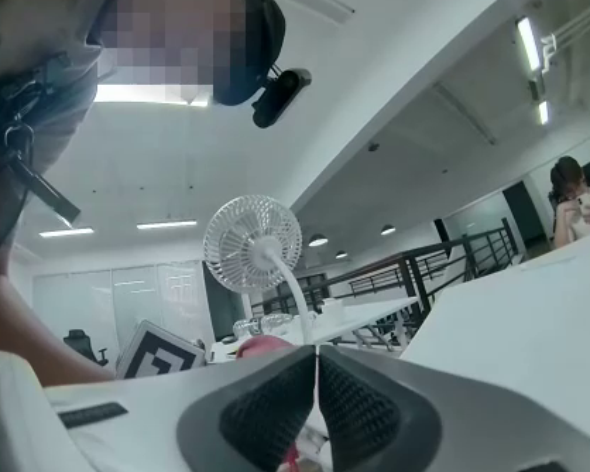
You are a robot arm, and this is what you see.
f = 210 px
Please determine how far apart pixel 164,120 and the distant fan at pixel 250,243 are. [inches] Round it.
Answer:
It comes to 136 inches.
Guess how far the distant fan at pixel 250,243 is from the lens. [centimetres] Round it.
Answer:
Roughly 29 centimetres from the viewpoint.
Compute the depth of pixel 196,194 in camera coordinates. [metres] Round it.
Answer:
I'd estimate 4.64 metres.
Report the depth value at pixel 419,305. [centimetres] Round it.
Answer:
Estimated at 148 centimetres.
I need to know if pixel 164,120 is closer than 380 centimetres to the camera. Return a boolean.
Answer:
True
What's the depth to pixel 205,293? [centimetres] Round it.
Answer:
The camera is 491 centimetres from pixel 205,293.
